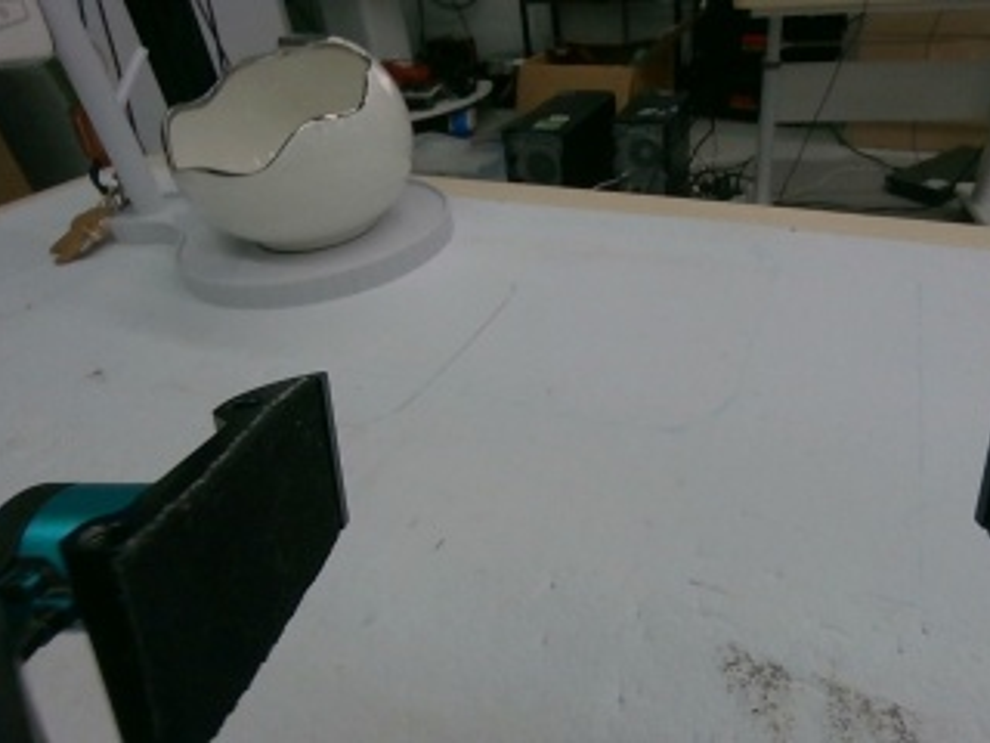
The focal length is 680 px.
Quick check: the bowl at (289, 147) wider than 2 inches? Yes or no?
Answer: yes
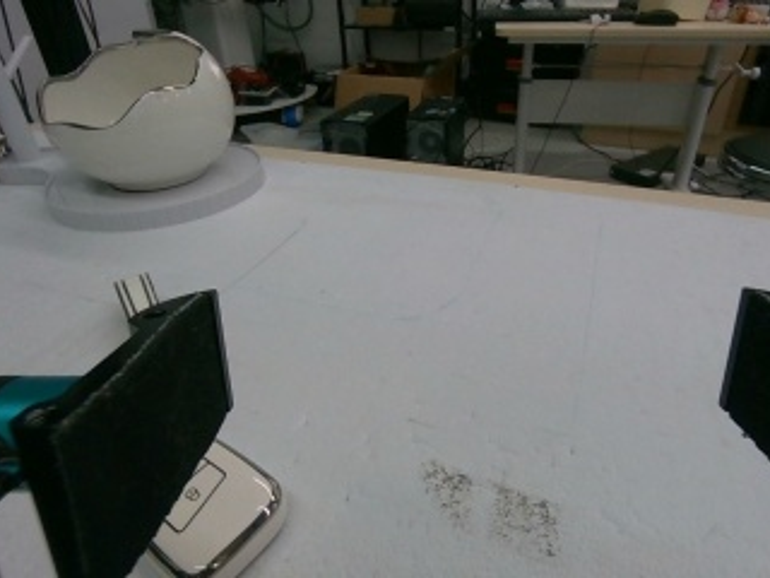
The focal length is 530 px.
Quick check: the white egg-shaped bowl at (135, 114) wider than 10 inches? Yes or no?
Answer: no
